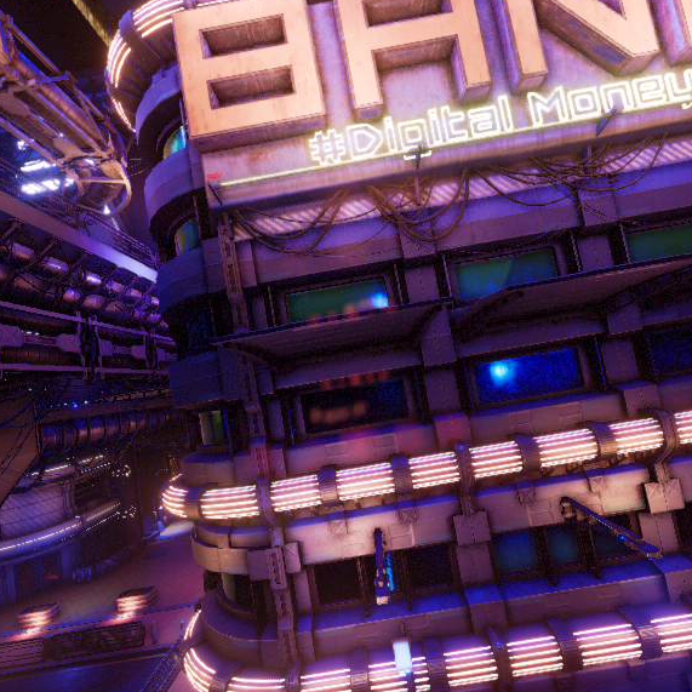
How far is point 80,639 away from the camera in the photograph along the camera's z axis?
21039 mm

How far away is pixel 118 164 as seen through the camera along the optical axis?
1901 centimetres

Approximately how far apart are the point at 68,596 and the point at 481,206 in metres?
36.3

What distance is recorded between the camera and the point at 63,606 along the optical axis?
26.4m

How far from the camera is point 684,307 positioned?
405 inches

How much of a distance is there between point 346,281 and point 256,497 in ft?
20.7

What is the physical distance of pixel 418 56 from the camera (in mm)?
9841

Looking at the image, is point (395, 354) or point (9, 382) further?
point (9, 382)

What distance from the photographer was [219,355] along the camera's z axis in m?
10.6

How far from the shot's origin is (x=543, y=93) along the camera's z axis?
9.88 m

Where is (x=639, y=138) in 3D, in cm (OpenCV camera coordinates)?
(779, -549, 1021)

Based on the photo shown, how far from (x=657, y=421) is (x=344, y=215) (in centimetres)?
950

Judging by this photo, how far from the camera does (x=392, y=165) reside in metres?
9.94

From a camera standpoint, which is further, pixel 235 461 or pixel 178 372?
pixel 178 372

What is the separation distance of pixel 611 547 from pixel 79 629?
86.3ft

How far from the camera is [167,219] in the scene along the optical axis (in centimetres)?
1252

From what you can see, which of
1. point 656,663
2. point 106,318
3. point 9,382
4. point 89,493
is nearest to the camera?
point 656,663

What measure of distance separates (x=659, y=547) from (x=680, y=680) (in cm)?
310

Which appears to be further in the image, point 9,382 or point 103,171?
point 103,171

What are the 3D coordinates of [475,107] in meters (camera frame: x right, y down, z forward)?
(3.33, -6.10, 9.95)

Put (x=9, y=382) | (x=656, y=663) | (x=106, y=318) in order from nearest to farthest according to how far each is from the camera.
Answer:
(x=656, y=663)
(x=9, y=382)
(x=106, y=318)

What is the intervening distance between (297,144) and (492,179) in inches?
209

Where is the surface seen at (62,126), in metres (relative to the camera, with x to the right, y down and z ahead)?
(-11.86, -9.17, 16.65)
